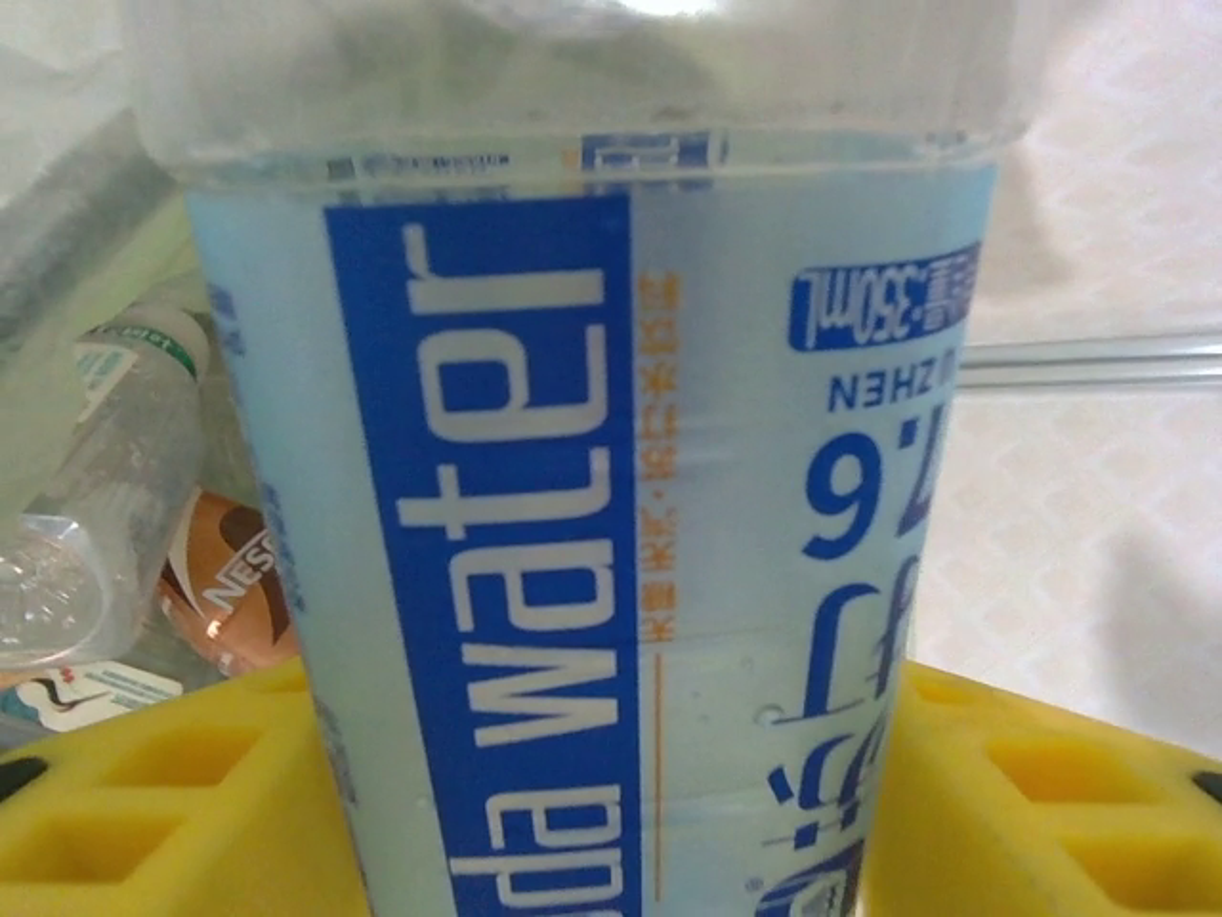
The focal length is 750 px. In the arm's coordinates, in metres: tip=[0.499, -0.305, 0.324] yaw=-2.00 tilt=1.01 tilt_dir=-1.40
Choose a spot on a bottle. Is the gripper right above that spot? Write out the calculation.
Bottle: at (83, 554)
Where the gripper would land: (125, 555)
Offset right in the image ≈ -0.009 m
Offset up in the image ≈ 0.000 m
Image right, in the arm's axes = (cos(yaw), sin(yaw)) = (cos(-2.00), sin(-2.00)) = (-0.416, -0.909)
Image up, in the arm's axes = (-sin(yaw), cos(yaw)) = (0.909, -0.416)
Move = offset right × image right + offset up × image up = -0.009 × (-0.416, -0.909) + 0.000 × (0.909, -0.416) = (0.004, 0.008) m
Target = tip + move = (0.499, -0.305) + (0.004, 0.008) = (0.503, -0.297) m
Distance to move = √(0.004² + 0.008²) = 0.009 m
Lined up (within 0.02 m)? 0.009 < 0.02, so yes
